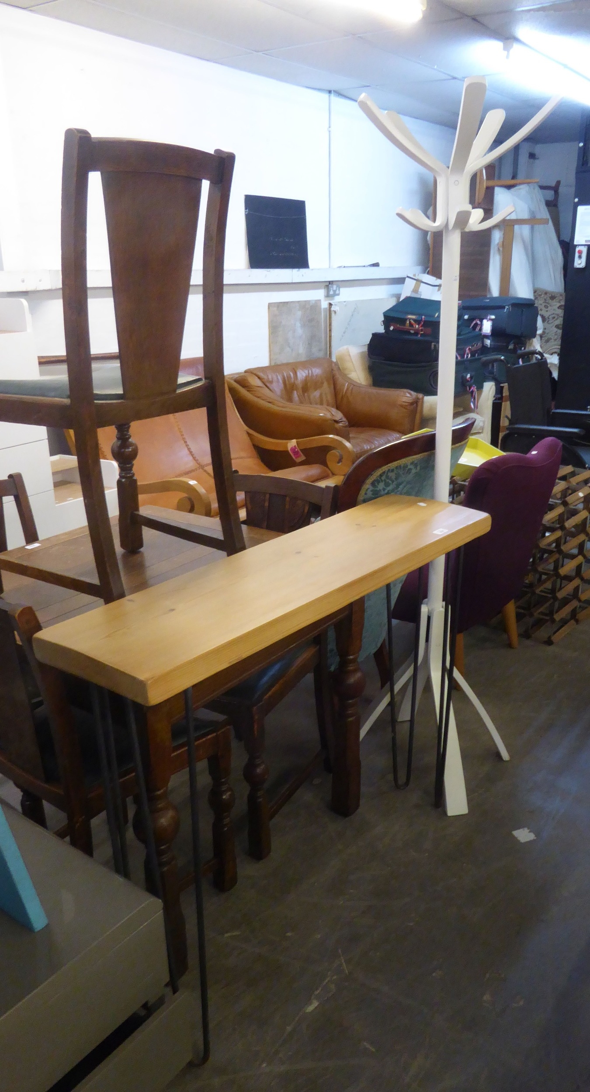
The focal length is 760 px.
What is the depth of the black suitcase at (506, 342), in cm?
573.4
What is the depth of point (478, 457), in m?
3.174
